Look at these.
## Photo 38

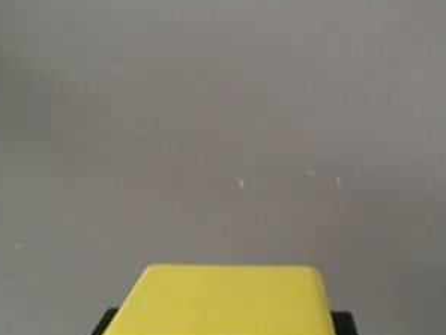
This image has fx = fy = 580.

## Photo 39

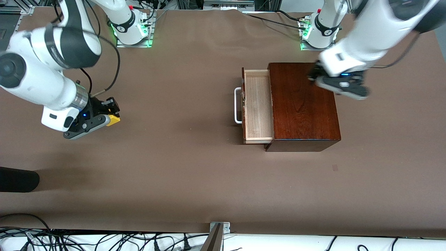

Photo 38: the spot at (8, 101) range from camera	18.4 inches.
